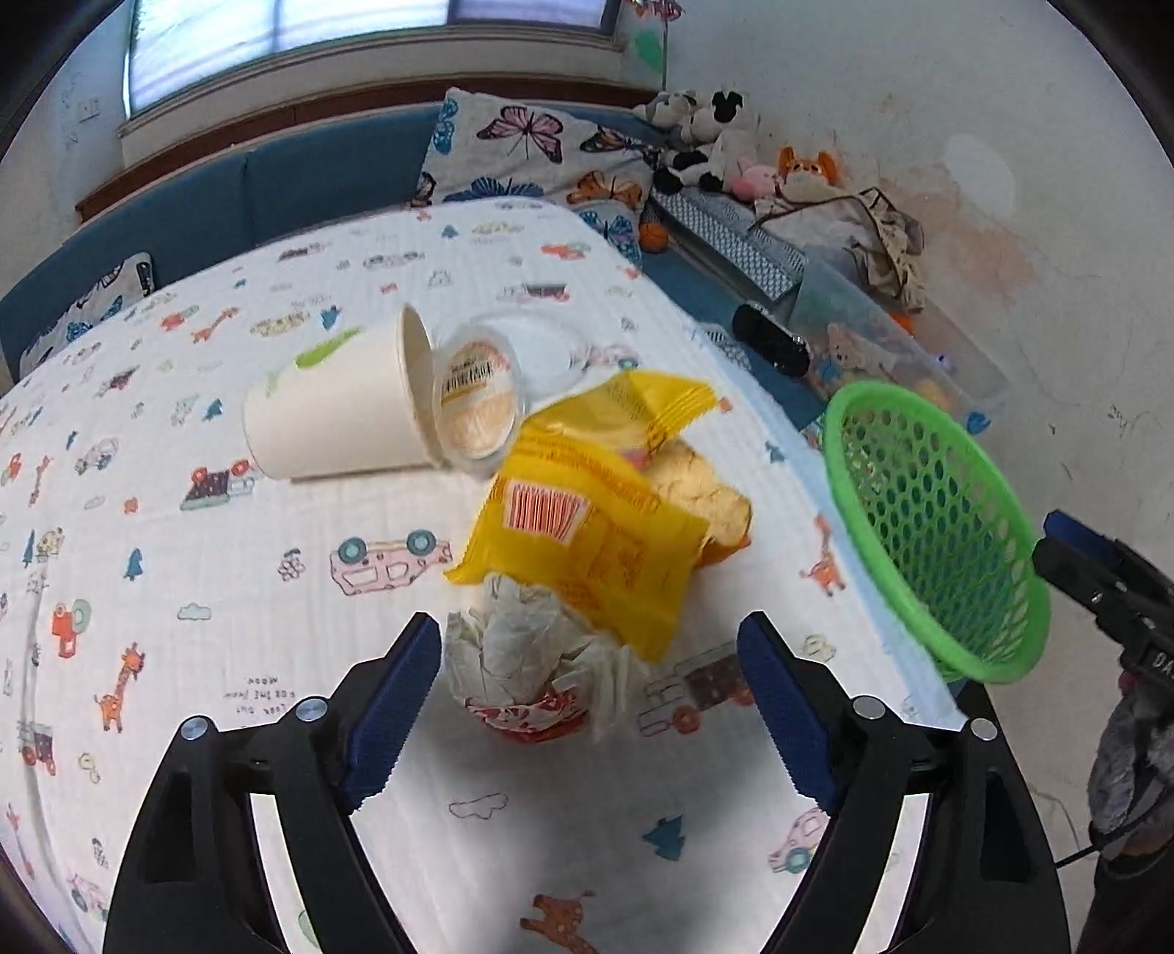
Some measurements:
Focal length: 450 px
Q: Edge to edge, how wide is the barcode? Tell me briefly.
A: About 1.8cm.
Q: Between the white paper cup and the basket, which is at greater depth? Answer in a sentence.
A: I think the basket.
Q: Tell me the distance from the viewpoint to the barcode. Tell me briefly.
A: Roughly 16.7cm.
